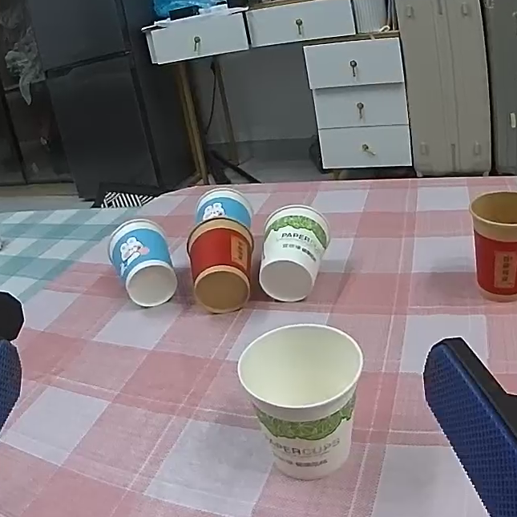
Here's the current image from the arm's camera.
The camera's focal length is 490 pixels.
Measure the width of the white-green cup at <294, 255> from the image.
Best guess: 6.3cm.
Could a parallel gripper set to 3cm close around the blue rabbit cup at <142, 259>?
No
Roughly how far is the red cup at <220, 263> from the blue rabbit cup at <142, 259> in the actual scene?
Close to 8.9cm.
